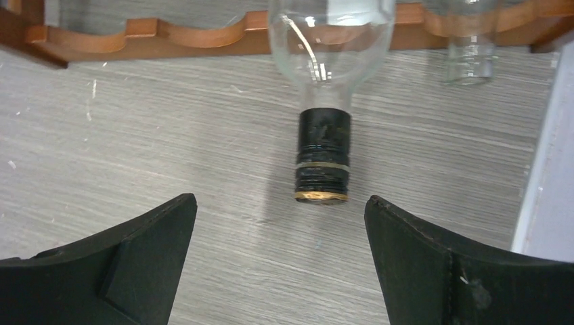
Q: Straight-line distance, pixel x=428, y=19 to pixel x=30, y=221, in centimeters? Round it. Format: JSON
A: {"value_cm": 39}
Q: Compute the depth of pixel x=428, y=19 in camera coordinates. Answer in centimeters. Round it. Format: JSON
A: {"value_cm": 20}
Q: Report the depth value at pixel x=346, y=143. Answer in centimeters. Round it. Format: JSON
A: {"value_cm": 15}
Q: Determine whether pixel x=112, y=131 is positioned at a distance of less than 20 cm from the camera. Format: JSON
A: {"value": false}
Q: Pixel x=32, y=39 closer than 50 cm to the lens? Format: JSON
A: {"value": true}
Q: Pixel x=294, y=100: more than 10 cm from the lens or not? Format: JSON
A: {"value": true}
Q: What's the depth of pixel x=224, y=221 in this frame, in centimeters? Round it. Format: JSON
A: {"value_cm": 26}
